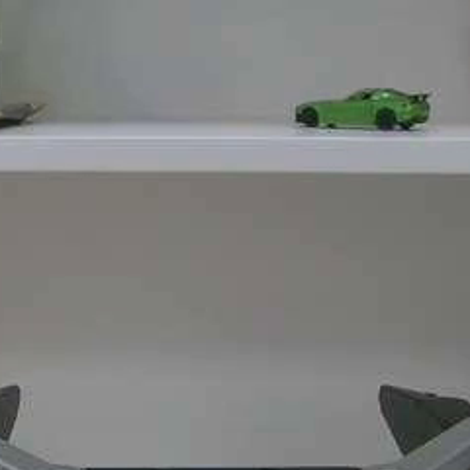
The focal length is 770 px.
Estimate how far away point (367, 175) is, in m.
0.636
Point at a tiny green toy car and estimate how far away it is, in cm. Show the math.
Location: (386, 110)
Edges: (298, 109), (429, 109)
Size in pixels = 429 - 298 = 131 px
Actual size ≈ 7.9 cm
Distance from the camera = focal length · actual size / size in pixels = 770 · 7.9 / 131 = 46.4 cm
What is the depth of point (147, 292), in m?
0.659
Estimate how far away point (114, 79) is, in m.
0.628
